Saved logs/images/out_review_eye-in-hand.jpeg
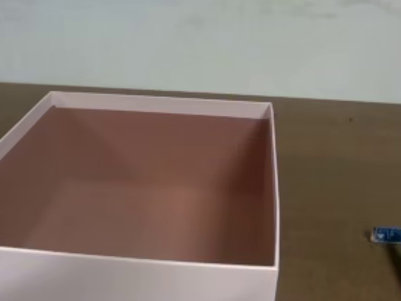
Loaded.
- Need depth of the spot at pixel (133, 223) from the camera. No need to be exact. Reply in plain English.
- The estimated depth of the spot at pixel (133, 223) from the camera is 0.39 metres.
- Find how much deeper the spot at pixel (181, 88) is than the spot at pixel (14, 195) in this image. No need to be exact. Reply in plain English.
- Along the depth axis, the spot at pixel (181, 88) lies beyond the spot at pixel (14, 195) by 0.30 metres.
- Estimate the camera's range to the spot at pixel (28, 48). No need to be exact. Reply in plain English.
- In this image, the depth of the spot at pixel (28, 48) is roughly 0.64 metres.
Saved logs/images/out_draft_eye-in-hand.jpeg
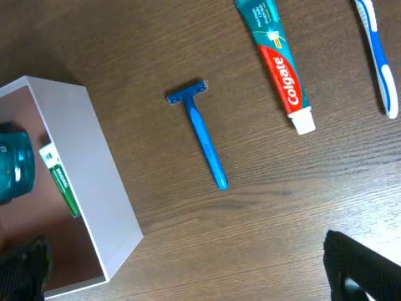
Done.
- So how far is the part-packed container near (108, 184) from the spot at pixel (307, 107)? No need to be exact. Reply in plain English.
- In the real scene, the part-packed container near (108, 184) and the spot at pixel (307, 107) are separated by 0.21 metres, point to point.
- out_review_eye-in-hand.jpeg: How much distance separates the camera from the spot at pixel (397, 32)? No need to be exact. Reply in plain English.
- The estimated depth of the spot at pixel (397, 32) from the camera is 0.56 metres.
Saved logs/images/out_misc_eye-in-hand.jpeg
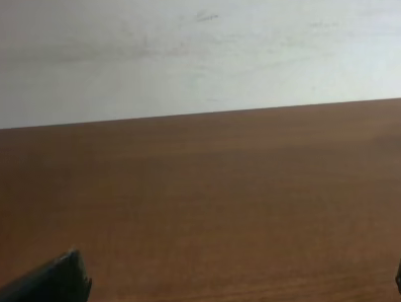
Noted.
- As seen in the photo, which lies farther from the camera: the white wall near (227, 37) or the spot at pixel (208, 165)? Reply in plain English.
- Between the white wall near (227, 37) and the spot at pixel (208, 165), the greater distance from the camera belongs to the white wall near (227, 37).
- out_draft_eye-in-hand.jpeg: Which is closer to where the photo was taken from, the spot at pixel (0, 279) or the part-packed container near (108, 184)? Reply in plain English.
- From the camera's viewpoint, the closer of the spot at pixel (0, 279) and the part-packed container near (108, 184) is the spot at pixel (0, 279).
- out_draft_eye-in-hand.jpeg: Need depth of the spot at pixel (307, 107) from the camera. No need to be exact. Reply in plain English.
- Measured from the camera, the spot at pixel (307, 107) is 0.26 metres away.
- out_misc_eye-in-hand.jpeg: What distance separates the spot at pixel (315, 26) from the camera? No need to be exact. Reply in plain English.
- The spot at pixel (315, 26) lies at roughly 0.54 metres from the camera.
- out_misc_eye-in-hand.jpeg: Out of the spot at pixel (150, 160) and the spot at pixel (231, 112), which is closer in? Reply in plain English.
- Of the spot at pixel (150, 160) and the spot at pixel (231, 112), the camera is closer to the spot at pixel (150, 160).
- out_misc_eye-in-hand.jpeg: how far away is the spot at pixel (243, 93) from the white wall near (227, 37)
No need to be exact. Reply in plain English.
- Measured in 3D, the distance from the white wall near (227, 37) to the spot at pixel (243, 93) is 0.11 metres.
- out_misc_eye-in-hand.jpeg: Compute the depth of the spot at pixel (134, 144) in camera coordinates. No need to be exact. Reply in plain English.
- The spot at pixel (134, 144) has a depth from the camera of 0.56 metres.
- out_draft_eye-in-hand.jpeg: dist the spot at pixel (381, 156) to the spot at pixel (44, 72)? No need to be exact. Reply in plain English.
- Measured point to point, the spot at pixel (381, 156) and the spot at pixel (44, 72) are 0.38 metres apart.
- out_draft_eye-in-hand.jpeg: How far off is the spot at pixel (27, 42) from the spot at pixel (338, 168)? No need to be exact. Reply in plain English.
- Taking depth into account, the spot at pixel (338, 168) and the spot at pixel (27, 42) are 0.38 metres apart.
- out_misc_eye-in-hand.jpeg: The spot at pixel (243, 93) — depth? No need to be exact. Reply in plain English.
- The spot at pixel (243, 93) is at a depth of 0.61 metres.
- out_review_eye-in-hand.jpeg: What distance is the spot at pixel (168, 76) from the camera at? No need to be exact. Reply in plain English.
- The photo places the spot at pixel (168, 76) at a depth of 0.63 metres.
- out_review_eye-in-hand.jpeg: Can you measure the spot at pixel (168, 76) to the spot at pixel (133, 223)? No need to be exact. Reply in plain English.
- The vector from the spot at pixel (168, 76) to the spot at pixel (133, 223) has a length of 0.29 metres.
